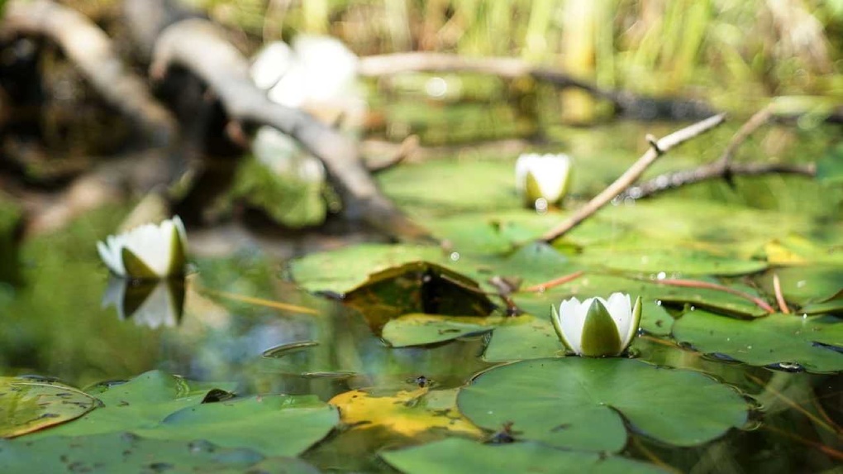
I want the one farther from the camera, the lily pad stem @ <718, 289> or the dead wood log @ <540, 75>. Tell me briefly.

Looks like the dead wood log.

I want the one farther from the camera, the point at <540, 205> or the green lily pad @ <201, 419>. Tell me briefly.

Looks like the point at <540, 205>.

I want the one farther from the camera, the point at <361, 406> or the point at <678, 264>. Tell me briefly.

Looks like the point at <678, 264>.

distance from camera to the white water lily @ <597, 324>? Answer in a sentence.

The white water lily @ <597, 324> sits about 94.4 centimetres away.

